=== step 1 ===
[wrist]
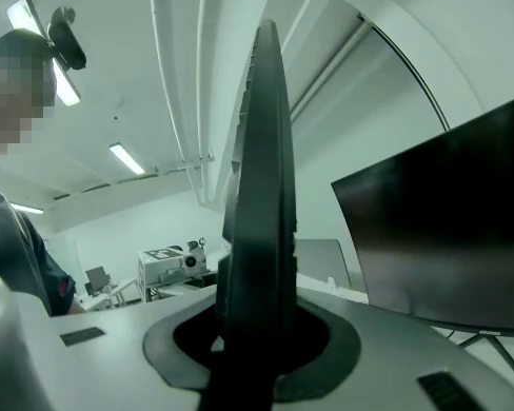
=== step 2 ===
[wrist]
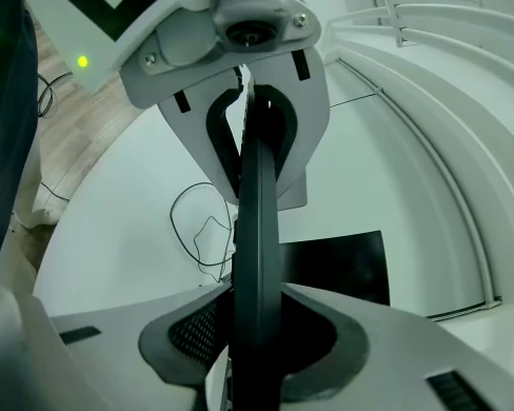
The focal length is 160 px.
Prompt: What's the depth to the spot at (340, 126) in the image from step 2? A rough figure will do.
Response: 110 centimetres

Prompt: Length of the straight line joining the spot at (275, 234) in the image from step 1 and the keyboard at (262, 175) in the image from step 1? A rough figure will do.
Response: 3 centimetres

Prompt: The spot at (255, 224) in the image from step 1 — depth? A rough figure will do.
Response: 7 centimetres

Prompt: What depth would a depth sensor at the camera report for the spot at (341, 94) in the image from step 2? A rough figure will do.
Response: 132 centimetres

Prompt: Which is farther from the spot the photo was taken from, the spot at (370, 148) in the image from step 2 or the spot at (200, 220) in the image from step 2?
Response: the spot at (370, 148) in the image from step 2

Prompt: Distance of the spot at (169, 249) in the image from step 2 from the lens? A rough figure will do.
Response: 40 centimetres

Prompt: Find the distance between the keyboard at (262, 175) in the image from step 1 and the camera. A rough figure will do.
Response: 8 centimetres

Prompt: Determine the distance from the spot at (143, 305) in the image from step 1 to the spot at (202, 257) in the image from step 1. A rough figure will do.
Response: 18 centimetres

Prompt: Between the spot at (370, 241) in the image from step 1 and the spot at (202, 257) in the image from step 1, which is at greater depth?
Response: the spot at (370, 241) in the image from step 1

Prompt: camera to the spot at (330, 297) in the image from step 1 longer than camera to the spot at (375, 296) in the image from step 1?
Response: no

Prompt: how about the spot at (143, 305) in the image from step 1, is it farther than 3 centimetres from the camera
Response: yes

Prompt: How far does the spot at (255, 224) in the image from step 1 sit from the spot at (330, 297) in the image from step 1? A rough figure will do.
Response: 6 centimetres

